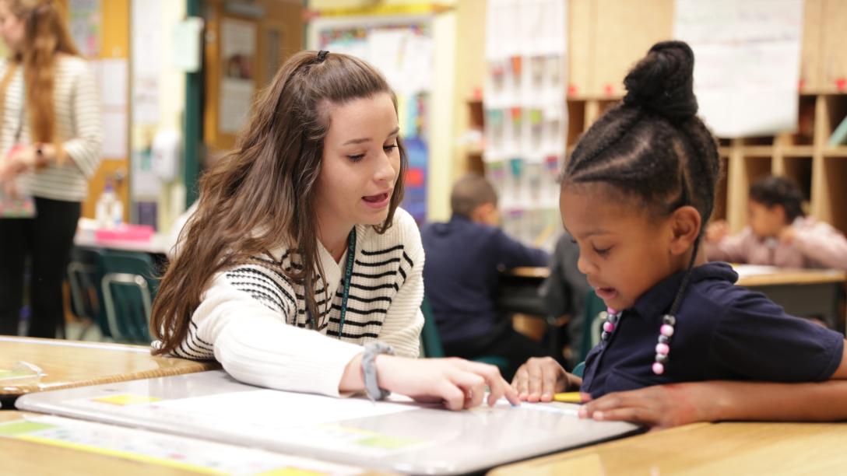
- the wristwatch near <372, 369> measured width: 0.04 meters.
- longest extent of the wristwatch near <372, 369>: 0.07 meters.
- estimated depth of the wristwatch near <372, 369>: 1.71 meters.
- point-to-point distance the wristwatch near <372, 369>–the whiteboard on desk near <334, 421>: 0.14 meters.
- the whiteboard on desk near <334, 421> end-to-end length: 0.62 meters.
